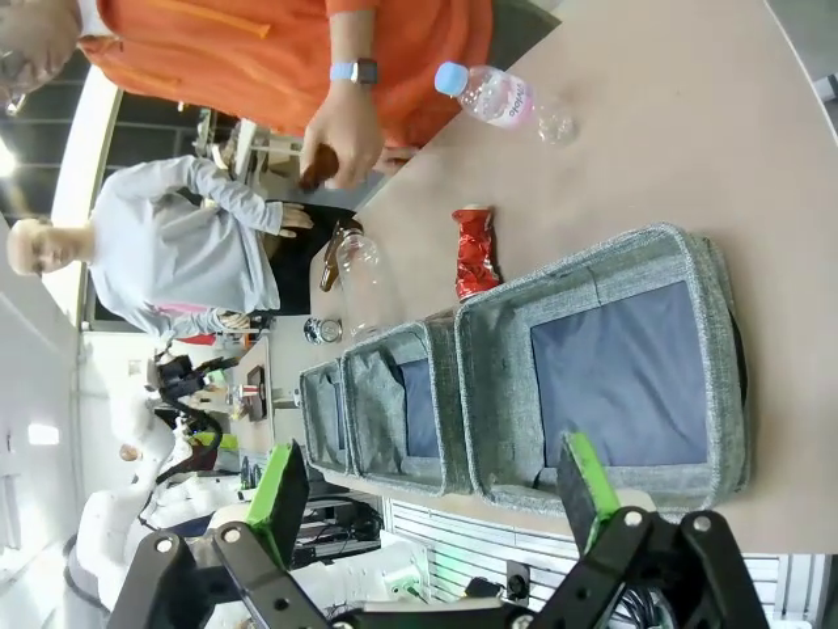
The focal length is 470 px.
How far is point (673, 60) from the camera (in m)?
0.36
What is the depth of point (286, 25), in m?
0.54
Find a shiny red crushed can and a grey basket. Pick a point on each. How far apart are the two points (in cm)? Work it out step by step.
Shiny red crushed can: at (478, 275), depth: about 58.8 cm
Grey basket: at (659, 262), depth: about 38.3 cm
Difference across the image: about 14.1 cm
Depth difference = 58.8 - 38.3 = 20.5 cm
Straight-line distance = sqrt(difference across the image^2 + depth difference^2) = sqrt(14.1^2 + 20.5^2) = 24.9 cm
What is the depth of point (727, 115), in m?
0.32
